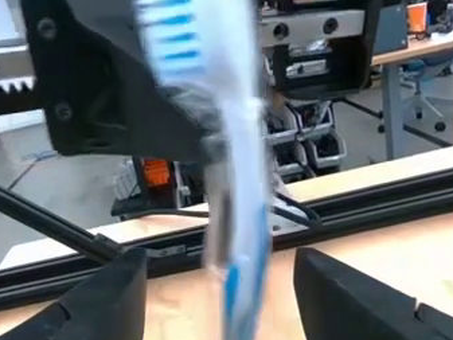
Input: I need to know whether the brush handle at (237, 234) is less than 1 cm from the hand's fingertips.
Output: No
